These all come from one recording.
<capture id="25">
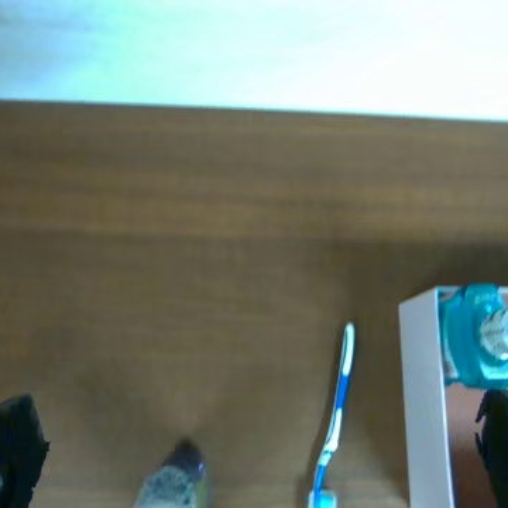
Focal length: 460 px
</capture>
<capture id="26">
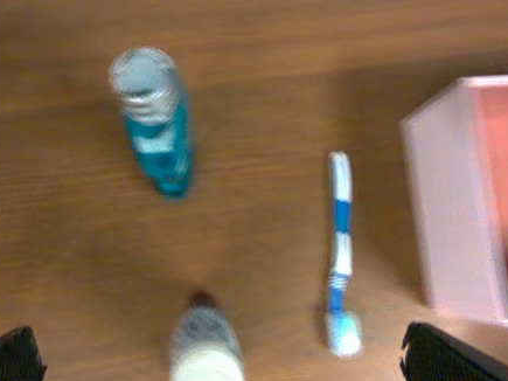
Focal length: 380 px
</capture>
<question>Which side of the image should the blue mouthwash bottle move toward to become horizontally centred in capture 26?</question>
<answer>right</answer>
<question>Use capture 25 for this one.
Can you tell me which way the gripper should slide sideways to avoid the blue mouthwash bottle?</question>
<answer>left</answer>
